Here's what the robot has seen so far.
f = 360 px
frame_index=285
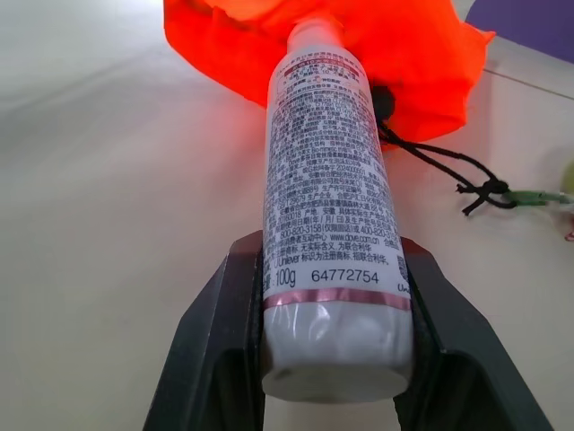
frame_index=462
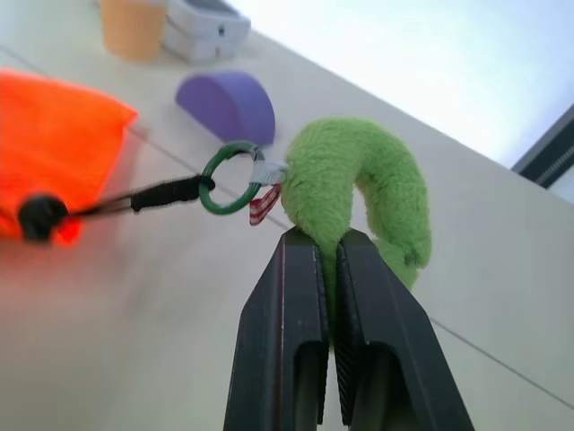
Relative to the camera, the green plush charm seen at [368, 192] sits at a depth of 111 mm.
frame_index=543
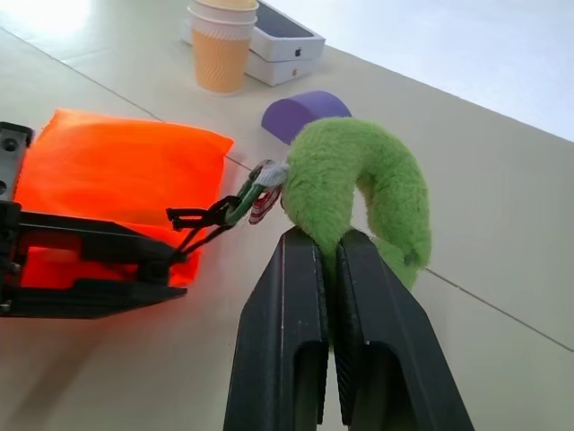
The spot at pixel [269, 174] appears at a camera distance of 92 mm.
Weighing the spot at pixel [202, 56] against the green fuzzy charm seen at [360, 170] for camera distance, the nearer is the green fuzzy charm seen at [360, 170].
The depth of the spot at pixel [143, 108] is 388 mm.
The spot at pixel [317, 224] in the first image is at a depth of 65 mm.
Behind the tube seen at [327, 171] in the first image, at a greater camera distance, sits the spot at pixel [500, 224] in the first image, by 81 mm.
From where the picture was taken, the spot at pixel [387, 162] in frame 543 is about 104 mm away.
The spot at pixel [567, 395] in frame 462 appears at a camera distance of 256 mm.
